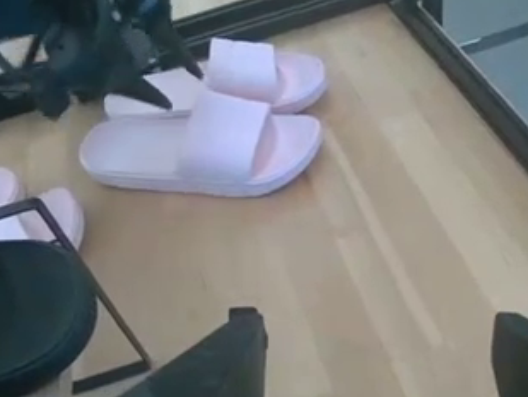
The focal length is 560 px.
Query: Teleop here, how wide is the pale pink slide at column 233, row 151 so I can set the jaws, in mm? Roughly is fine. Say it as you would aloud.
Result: one hundred one millimetres
